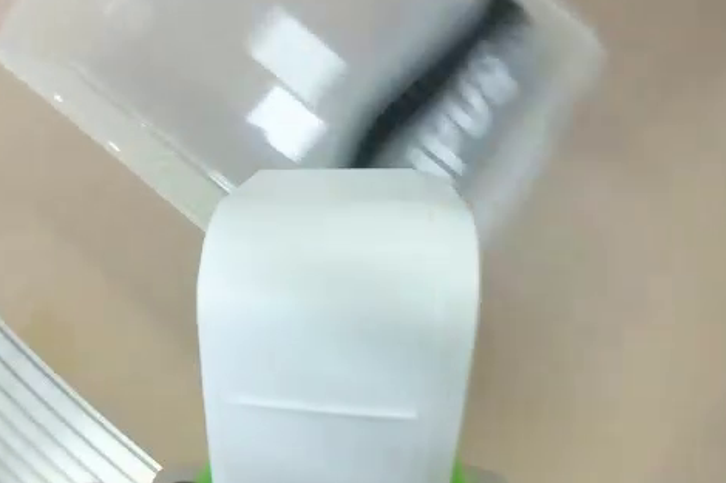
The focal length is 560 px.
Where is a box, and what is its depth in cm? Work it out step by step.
Pixel: (340, 360)
Opposite edges: (204, 394), (465, 394)
Span in the image = 465 - 204 = 261 px
Physical span ≈ 4.4 cm
Depth = focal length * physical span / span in the image = 560 * 4.4 / 261 = 9.4 cm
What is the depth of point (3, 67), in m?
0.37
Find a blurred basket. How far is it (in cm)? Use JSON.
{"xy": [102, 51], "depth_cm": 35.6}
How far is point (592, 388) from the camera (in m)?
0.34
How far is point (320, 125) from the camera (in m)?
0.34
